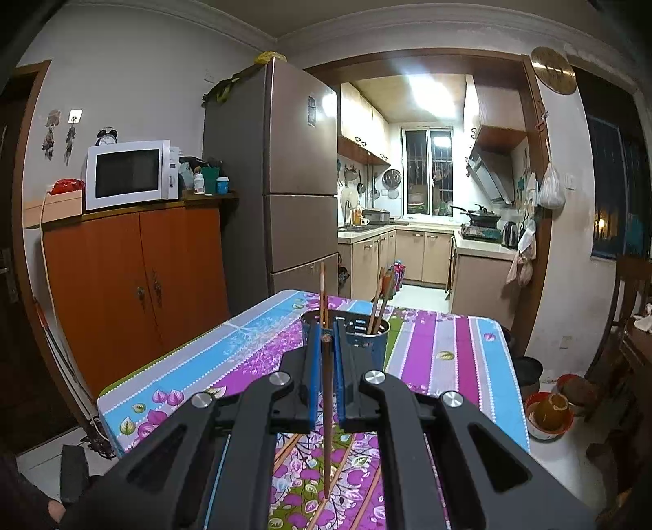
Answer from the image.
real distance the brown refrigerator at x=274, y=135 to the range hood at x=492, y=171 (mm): 1875
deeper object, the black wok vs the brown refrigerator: black wok
